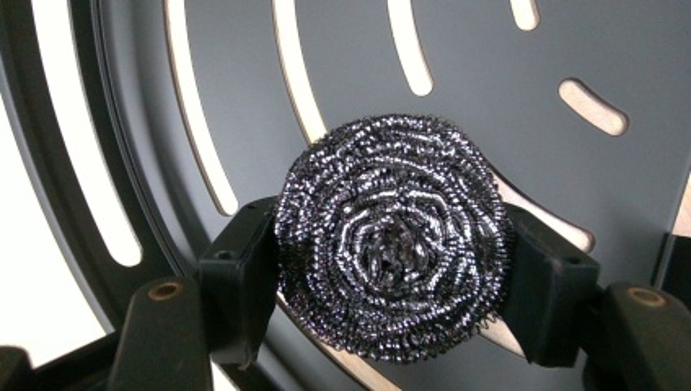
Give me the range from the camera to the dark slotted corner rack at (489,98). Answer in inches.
approx. 4.6 inches
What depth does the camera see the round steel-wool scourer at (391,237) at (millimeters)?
approx. 67 millimeters
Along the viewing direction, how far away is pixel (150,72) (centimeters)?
approx. 12.7 centimeters
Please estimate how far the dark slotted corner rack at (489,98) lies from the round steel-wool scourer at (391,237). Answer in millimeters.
approx. 75 millimeters
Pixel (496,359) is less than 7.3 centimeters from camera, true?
no
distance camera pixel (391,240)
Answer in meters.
approx. 0.067 meters
